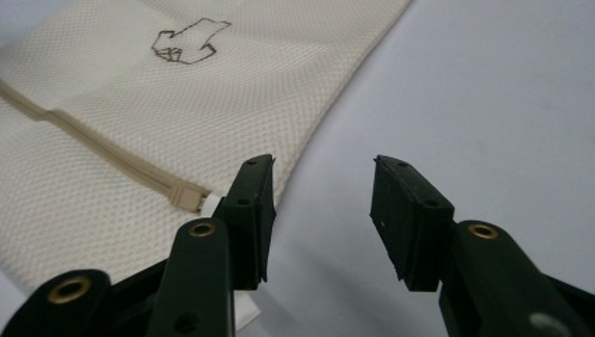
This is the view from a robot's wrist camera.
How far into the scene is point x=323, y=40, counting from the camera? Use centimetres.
~23.3 cm
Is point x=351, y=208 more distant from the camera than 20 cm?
No
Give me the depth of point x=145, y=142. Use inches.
~7.1 in
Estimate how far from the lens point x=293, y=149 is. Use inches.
~6.6 in
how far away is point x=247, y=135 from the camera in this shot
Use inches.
~6.9 in
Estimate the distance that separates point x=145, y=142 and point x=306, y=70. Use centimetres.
~11.3 cm
